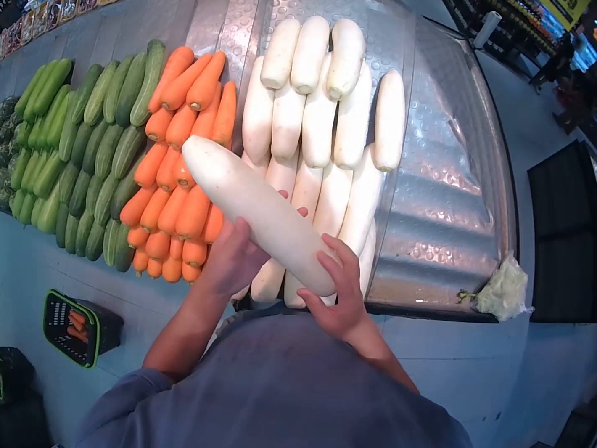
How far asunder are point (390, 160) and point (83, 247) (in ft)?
2.708

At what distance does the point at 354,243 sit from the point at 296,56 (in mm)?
406

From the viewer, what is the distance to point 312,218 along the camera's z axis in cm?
56.6

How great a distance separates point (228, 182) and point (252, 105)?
0.299 m

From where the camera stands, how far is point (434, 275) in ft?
2.221

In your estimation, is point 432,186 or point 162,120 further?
point 432,186

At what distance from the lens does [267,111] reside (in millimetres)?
504

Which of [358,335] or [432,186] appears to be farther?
[432,186]

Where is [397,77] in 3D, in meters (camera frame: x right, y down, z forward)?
(0.235, -0.335, 0.496)

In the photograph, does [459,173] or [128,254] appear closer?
[128,254]

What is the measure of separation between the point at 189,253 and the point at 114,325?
1426 millimetres

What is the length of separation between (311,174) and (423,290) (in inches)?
18.71

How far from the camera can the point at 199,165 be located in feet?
0.943

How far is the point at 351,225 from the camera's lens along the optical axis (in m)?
0.541

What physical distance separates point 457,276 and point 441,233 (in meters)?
0.158

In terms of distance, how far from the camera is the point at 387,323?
1572 millimetres

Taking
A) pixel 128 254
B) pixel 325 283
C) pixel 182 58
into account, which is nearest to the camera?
pixel 325 283

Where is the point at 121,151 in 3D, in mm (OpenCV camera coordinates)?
(-430, -183, 510)

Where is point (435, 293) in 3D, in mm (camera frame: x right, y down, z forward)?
(420, 206, 688)

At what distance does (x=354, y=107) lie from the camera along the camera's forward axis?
0.486 meters

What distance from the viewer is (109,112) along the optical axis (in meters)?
0.486

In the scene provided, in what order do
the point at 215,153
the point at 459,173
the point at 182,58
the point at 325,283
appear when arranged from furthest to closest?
the point at 459,173 > the point at 182,58 > the point at 325,283 > the point at 215,153

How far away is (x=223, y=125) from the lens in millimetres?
480
